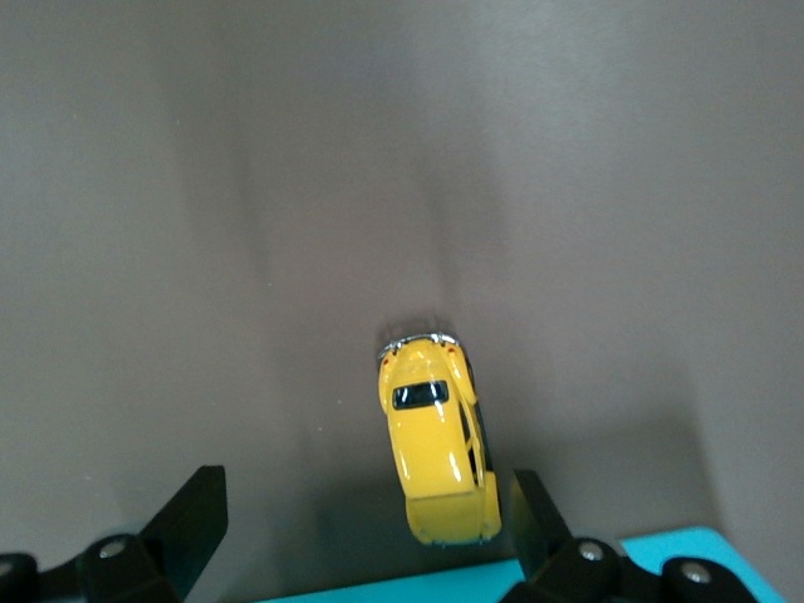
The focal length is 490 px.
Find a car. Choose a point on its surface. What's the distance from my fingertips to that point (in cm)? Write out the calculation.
Where the fingertips would meet: at (372, 480), depth ≈ 16.4 cm
Car: at (435, 442), depth ≈ 22.5 cm
Forward = object depth - fingertip depth = 22.5 - 16.4 = 6.1 cm
Right of the fingertips ≈ 2.5 cm
Down from the fingertips ≈ 0.5 cm
Straight-line distance = √(forward² + right² + down²) = √(6.1² + 2.5² + 0.5²) = 6.6 cm
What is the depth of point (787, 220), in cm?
21.5
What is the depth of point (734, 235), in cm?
22.0
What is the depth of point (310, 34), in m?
0.241
